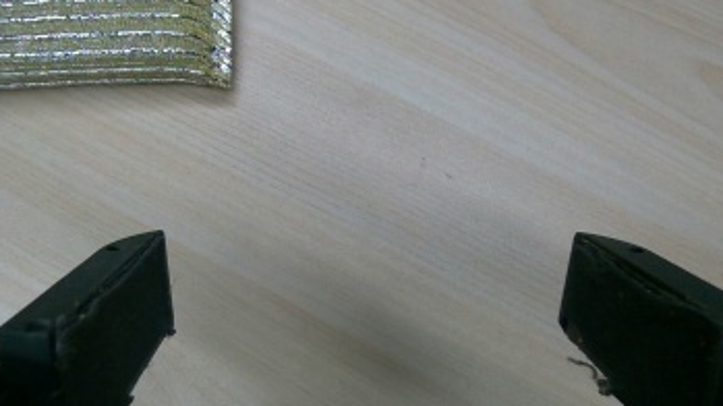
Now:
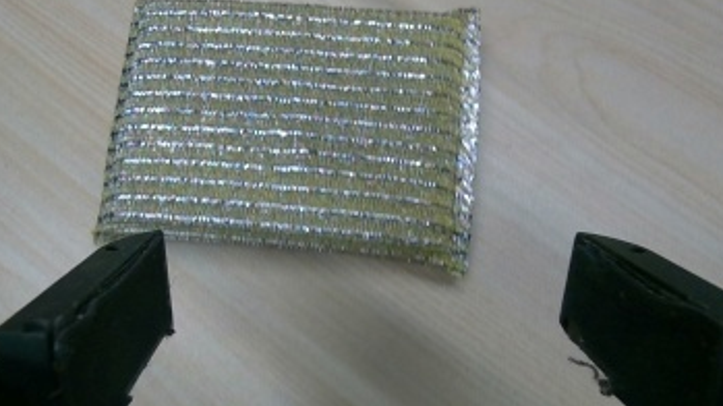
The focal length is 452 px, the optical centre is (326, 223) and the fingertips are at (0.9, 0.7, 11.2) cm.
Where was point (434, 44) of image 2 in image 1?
out of view
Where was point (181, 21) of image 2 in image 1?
out of view
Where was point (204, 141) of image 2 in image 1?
out of view
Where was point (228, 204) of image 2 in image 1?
out of view
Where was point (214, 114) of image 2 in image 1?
out of view
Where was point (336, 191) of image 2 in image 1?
[87, 16]
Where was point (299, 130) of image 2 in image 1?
out of view
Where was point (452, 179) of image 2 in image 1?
out of view
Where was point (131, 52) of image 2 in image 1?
out of view
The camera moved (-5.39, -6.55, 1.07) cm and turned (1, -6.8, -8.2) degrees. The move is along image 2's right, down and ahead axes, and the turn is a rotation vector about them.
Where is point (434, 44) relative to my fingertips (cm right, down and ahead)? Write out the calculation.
Match in image 1: out of view, so can't triangulate
Depth ≈ 16.0 cm
Right of the camera = (x - centre x) × depth / focal length = (434 - 326) × 16.0 / 452 = 3.8 cm
Down from the camera = (y - centre y) × depth / focal length = (44 - 223) × 16.0 / 452 = -6.3 cm
Offset = (right, down, depth) - fingertips = (3.8, -6.3, 16.0) - (0.9, 0.7, 11.2) = (2.9, -7.0, 4.8) cm
Between the fingers? no
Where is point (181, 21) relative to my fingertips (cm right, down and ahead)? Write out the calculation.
Match in image 1: out of view, so can't triangulate
Depth ≈ 16.9 cm
Right of the camera = (x - centre x) × depth / focal length = (181 - 326) × 16.9 / 452 = -5.4 cm
Down from the camera = (y - centre y) × depth / focal length = (21 - 223) × 16.9 / 452 = -7.6 cm
Offset = (right, down, depth) - fingertips = (-5.4, -7.6, 16.9) - (0.9, 0.7, 11.2) = (-6.3, -8.3, 5.7) cm
Between the fingers? no
